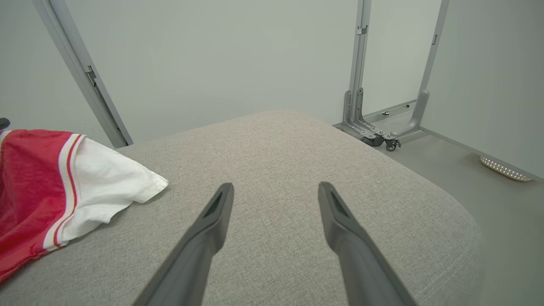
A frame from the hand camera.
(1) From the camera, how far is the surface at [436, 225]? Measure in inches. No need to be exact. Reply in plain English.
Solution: It's roughly 9 in from the lens.
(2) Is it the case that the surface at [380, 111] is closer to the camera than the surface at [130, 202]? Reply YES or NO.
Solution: NO
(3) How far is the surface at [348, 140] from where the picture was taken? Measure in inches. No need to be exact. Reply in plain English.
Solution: Approximately 16 in.
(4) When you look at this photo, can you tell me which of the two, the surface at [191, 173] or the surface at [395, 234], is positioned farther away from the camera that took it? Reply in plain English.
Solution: The surface at [191, 173] is further away.
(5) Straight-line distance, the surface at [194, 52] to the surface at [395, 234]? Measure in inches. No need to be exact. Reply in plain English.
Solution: roughly 30 in
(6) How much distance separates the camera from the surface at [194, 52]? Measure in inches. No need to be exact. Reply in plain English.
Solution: Estimated at 27 in.
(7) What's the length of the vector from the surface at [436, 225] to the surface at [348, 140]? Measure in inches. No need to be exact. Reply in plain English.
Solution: Roughly 8 in.
